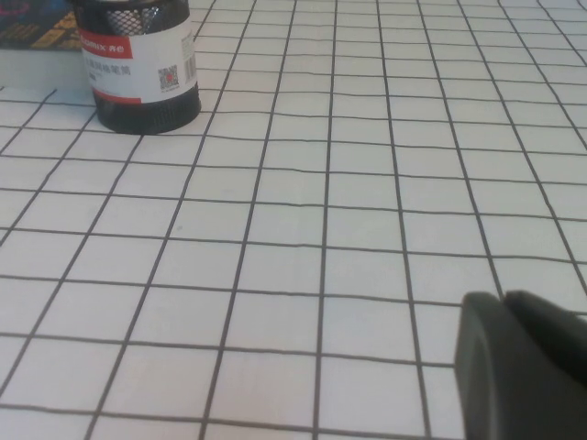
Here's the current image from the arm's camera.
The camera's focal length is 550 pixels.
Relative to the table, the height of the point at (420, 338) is 0.0 cm.
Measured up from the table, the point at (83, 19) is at 8.5 cm.
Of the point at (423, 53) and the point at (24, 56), the point at (24, 56) is higher.
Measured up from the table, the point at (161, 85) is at 3.8 cm.
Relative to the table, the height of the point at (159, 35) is 7.4 cm.
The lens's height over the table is 22.0 cm.
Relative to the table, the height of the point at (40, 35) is 3.4 cm.
